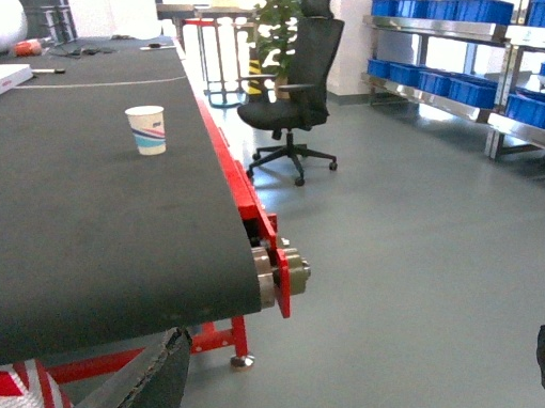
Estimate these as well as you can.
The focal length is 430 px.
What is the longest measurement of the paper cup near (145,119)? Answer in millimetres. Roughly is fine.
Approximately 98 millimeters.
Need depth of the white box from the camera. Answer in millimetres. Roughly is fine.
Approximately 1419 millimeters.
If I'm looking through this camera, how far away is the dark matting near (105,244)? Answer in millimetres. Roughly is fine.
Approximately 587 millimeters.
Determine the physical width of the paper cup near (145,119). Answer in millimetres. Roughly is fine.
Approximately 60 millimeters.
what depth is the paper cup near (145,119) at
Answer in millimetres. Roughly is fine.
Approximately 865 millimeters.
